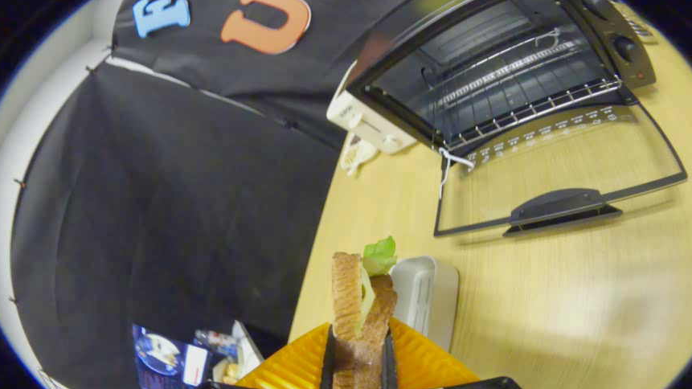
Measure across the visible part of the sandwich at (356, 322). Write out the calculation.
Real span ≈ 2.8 cm
Edges: (333, 322), (388, 322)
Span in pixels = 388 − 333 = 55 px
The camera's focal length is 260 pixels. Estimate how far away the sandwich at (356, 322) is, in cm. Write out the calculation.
Depth = focal length × real span / span in pixels = 260 × 2.8 / 55 = 13.2 cm
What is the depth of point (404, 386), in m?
0.078
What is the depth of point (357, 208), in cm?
57.6
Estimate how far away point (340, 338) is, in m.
0.121
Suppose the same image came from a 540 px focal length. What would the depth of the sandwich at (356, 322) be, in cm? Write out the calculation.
Depth = focal length × real span / span in pixels = 540 × 2.8 / 55 = 27.5 cm
